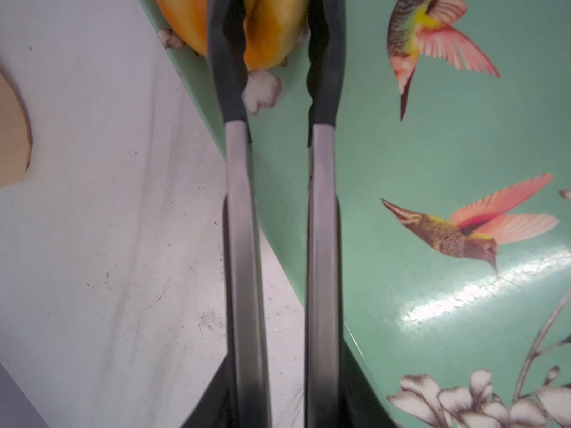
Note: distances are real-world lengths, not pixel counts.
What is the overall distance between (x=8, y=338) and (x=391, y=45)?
539 mm

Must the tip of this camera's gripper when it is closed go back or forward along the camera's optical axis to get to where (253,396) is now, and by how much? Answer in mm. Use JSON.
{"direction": "back", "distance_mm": 34}

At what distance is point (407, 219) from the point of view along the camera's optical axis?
4.94 inches

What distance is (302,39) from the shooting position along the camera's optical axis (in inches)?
4.66

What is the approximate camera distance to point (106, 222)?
210mm

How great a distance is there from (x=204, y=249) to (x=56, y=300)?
220mm

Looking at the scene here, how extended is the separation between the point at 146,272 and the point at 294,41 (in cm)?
20.0

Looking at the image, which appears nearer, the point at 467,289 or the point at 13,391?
the point at 467,289

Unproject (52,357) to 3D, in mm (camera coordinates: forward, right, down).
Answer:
(312, -294, 170)

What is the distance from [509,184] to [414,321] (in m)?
0.08

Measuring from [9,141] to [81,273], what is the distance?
0.12 meters

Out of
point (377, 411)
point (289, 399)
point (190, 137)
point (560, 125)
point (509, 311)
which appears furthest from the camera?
point (289, 399)

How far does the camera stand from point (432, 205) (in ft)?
0.39

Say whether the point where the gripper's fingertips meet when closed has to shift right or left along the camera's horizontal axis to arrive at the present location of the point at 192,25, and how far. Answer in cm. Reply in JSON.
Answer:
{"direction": "left", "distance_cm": 4.3}

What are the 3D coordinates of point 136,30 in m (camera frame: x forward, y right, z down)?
(0.153, -0.094, -0.109)

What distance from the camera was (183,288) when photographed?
20.1cm

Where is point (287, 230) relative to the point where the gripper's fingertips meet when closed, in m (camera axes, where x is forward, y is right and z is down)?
(0.055, 0.000, -0.040)

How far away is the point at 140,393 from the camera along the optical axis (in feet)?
0.87

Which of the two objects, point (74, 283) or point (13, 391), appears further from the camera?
point (13, 391)

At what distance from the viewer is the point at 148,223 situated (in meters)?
0.20

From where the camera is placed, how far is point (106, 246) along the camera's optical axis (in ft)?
0.72

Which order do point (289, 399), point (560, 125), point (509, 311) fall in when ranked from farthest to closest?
1. point (289, 399)
2. point (509, 311)
3. point (560, 125)

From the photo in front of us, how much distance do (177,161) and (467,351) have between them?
0.21 meters

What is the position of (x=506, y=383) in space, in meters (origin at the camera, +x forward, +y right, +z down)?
(0.131, 0.121, 0.087)

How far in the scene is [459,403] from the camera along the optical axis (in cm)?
14.3

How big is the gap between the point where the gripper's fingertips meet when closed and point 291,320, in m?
0.08

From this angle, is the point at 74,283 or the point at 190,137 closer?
the point at 190,137
